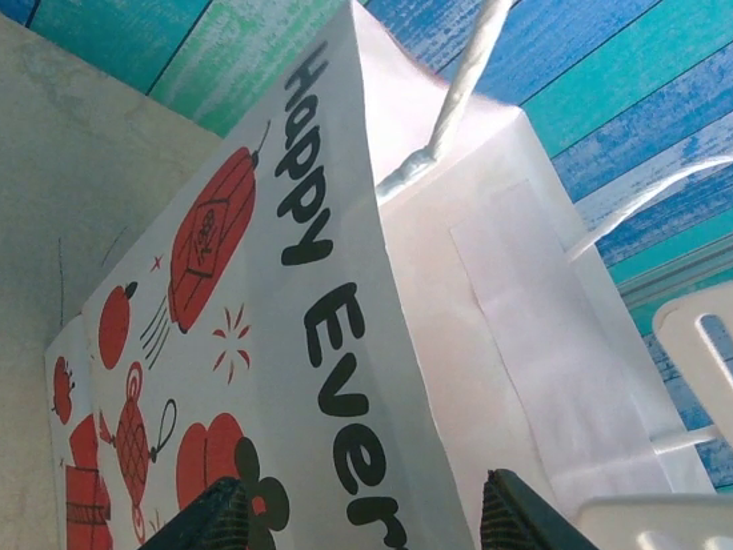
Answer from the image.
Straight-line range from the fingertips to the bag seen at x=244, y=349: 59 mm.
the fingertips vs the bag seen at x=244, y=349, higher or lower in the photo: Lower.
